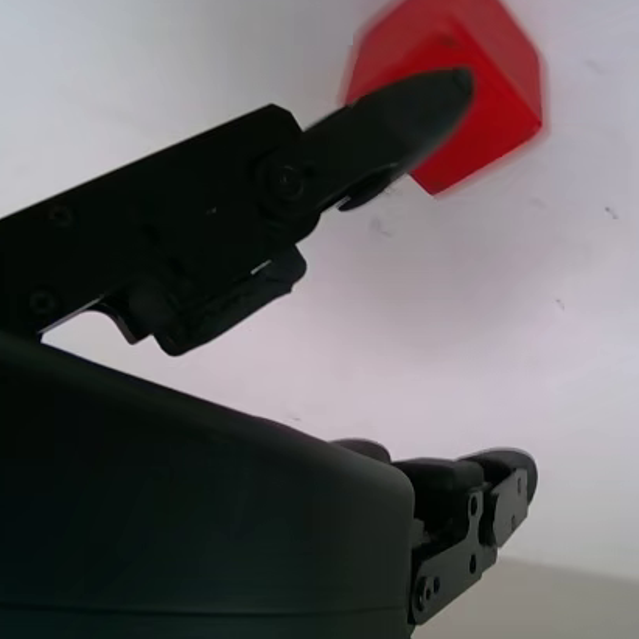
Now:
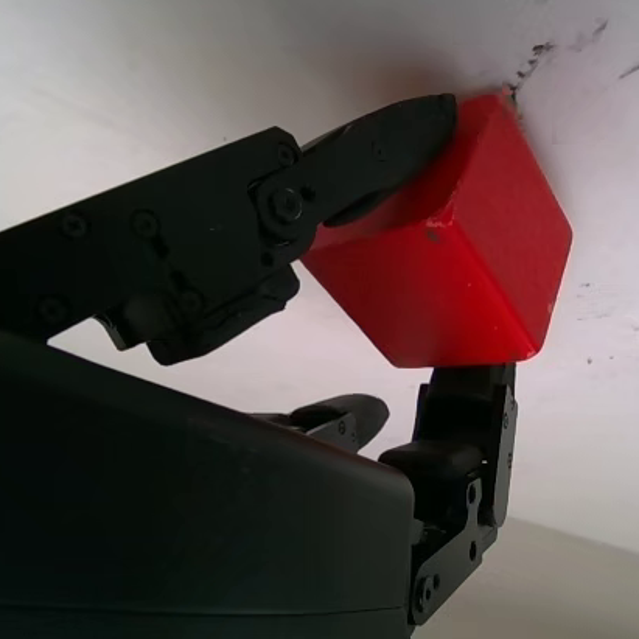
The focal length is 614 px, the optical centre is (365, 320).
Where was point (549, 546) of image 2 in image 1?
[580, 584]
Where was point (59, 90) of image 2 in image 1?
[94, 94]
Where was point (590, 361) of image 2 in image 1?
[560, 301]
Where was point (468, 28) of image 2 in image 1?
out of view
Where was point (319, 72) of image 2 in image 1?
[296, 30]
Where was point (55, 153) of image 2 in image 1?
[86, 163]
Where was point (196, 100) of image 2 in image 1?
[203, 79]
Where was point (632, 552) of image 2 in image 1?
out of view
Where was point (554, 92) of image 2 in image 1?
hidden
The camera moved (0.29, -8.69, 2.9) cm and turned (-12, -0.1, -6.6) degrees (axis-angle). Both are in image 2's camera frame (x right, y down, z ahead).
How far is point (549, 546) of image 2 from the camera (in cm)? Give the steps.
Match in image 1: (580, 584)
Lens distortion: small
Without the rotation = (580, 584) rotated by (12, 0.1, 6.6) degrees = (544, 464)
Shift in y = 464 - 546 = -82 px
Pixels from centre = 464 - 320 = 144 px
Depth = (focal length · move down - pixels from centre · move ahead) / shift = (614 · (-8.69) - 144 · 2.9) / (-82) = (-5335.66 - 417.6) / (-82) = -5753.26 / (-82) = 70.2 cm
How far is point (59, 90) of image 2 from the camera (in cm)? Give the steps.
Match in image 1: (94, 94)
Lens distortion: small
Without the rotation = (94, 94) rotated by (12, 0.1, 6.6) degrees = (103, -101)
Shift in y = -101 - 90 = -191 px
Pixels from centre = -101 - 320 = -421 px
Depth = (focal length · move down - pixels from centre · move ahead) / shift = (614 · (-8.69) - (-421) · 2.9) / (-191) = (-5335.66 - (-1220.9)) / (-191) = -4114.76 / (-191) = 21.5 cm
